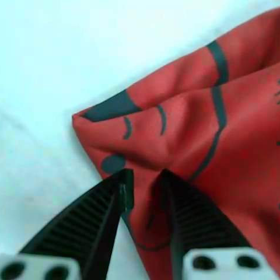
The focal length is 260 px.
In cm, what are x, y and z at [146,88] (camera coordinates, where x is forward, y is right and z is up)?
(11.3, 0.3, 2.2)

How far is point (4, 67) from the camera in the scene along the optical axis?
0.369ft

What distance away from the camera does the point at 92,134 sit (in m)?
0.116

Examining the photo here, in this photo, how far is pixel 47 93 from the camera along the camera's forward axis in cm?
11.5

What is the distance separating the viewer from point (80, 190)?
126 mm

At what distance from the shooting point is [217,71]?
11.3 cm

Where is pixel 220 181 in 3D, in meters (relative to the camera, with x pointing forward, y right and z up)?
(0.118, 0.036, -0.018)

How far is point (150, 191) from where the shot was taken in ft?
0.411

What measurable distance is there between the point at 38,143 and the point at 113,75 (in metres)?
0.046

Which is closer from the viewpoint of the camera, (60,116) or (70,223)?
(70,223)

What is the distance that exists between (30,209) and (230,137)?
99 mm

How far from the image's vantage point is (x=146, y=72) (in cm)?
11.4

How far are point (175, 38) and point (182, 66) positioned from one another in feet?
0.038

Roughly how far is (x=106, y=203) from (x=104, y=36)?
6.8 cm

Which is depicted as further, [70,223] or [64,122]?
[64,122]

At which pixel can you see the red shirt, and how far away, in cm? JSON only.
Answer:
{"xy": [222, 134], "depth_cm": 11.3}

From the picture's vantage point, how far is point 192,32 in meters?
0.110
